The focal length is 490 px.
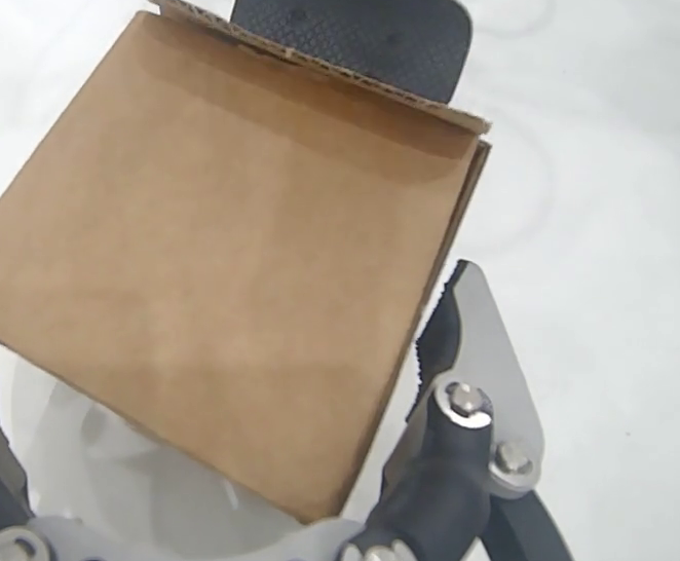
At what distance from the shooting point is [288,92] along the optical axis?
11.1cm

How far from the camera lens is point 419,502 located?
7.5cm

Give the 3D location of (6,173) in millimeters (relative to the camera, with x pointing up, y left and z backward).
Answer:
(43, 132, -170)

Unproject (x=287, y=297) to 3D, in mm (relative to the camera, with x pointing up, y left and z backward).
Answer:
(-3, 10, -94)

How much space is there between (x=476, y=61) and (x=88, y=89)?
0.202m

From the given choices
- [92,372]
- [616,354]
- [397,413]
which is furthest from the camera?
[616,354]

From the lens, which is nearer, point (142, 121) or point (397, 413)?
point (142, 121)

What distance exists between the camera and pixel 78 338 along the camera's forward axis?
79 millimetres

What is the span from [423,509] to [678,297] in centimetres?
18.0

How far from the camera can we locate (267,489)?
8.5 cm

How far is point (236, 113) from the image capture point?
10.6 centimetres

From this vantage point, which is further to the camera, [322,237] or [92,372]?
[322,237]

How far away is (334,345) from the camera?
0.094m

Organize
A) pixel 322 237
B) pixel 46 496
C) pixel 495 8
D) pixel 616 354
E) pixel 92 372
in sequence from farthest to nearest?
pixel 495 8, pixel 616 354, pixel 46 496, pixel 322 237, pixel 92 372

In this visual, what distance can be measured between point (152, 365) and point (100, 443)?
0.081 meters

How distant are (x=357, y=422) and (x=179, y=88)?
0.264 feet

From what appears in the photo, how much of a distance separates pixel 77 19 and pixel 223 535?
23.5cm

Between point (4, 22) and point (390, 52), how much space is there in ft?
0.685

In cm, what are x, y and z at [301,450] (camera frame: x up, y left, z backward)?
(-2.9, 0.7, -8.8)

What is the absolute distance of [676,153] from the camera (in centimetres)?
24.8

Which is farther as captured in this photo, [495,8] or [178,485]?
[495,8]

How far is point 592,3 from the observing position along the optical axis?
28.7 centimetres

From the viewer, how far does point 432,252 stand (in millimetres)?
106
